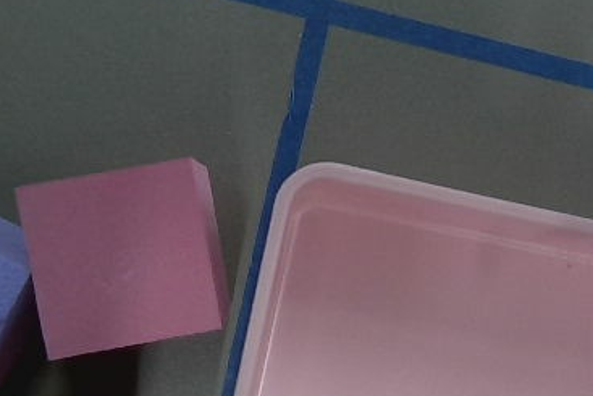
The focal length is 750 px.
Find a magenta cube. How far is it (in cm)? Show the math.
Location: (121, 241)
Opposite edges: (109, 172), (141, 343)
Apparent size = sqrt((141 - 109)^2 + (343 - 172)^2) = 174 px
Real size ≈ 5.7 cm
Depth = focal length * real size / apparent size = 750 * 5.7 / 174 = 24.6 cm
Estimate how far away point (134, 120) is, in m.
0.300
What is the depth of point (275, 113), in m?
0.304
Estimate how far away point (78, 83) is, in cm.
29.8
